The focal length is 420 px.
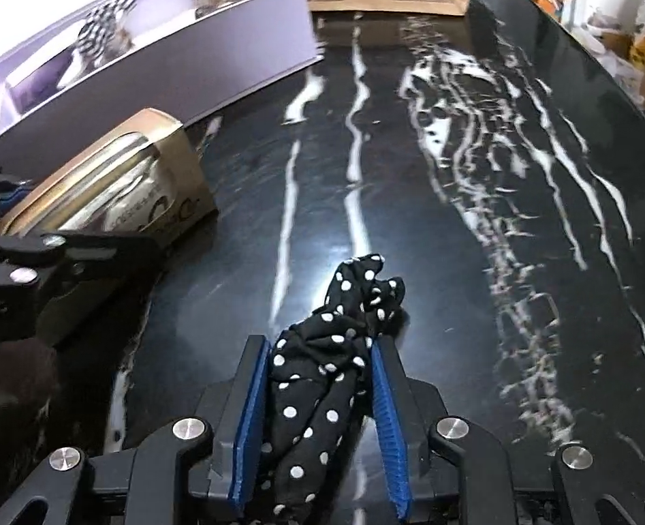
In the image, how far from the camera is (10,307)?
89 millimetres

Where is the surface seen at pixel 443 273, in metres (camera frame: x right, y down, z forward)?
(0.044, 0.004, 0.149)

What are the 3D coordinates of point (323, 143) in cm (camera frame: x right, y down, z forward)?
(0.0, -5.9, 20.3)

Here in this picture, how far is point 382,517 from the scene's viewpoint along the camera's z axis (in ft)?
0.338

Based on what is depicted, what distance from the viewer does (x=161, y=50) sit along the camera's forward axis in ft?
0.631

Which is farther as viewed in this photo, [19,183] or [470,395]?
[19,183]

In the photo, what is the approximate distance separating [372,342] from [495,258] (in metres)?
0.061

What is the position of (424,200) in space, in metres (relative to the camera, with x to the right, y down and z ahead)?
(0.043, -0.026, 0.171)

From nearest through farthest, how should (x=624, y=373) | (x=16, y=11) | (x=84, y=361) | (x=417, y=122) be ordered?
(x=624, y=373)
(x=84, y=361)
(x=417, y=122)
(x=16, y=11)

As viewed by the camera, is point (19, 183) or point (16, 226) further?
point (19, 183)

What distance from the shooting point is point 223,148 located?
0.698 ft

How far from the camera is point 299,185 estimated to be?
187 millimetres

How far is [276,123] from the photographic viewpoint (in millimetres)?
219

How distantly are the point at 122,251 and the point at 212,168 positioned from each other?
77mm

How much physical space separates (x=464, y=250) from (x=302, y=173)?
0.272 ft

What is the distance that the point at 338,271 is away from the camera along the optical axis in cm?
14.1

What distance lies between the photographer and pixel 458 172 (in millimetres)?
178

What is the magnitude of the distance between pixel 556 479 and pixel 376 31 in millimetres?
303

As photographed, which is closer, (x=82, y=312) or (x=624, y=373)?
(x=624, y=373)

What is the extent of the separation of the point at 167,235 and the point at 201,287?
2.9 cm

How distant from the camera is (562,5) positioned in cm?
142.3

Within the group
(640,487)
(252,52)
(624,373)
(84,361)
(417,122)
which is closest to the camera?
(640,487)

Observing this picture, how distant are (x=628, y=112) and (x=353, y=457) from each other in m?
0.241
